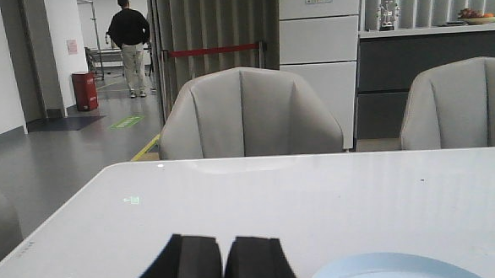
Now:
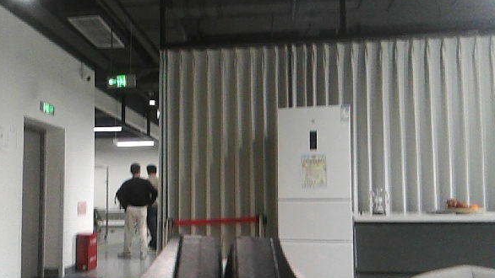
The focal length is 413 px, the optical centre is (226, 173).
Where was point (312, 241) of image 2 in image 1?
[315, 63]
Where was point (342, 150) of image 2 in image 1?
out of view
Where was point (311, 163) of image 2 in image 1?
out of view
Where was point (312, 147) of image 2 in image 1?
out of view
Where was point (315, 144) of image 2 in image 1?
out of view
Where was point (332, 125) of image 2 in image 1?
out of view
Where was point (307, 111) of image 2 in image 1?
out of view
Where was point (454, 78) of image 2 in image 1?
out of view
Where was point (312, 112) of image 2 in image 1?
out of view
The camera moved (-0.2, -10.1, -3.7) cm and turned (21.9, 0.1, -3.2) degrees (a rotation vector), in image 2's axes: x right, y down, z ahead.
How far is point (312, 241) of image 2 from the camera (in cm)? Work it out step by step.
Same point in image 1: (315, 63)
Lens distortion: small
Without the rotation = (315, 63) rotated by (-21.9, -0.1, 3.2) degrees = (314, 229)
Shift in y = 229 − 241 = -12 px
Pixels from centre = 229 − 173 = 56 px
Depth = (focal length × move down − pixels from centre × move ahead) ÷ shift = (413 × (-10.1) − 56 × (-3.7)) ÷ (-12) = (-4171.3 − (-207.2)) ÷ (-12) = -3964.1 ÷ (-12) = 330.3 cm
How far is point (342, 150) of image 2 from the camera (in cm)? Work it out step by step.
Same point in image 1: out of view, so can't triangulate
Depth ≈ 332.1 cm
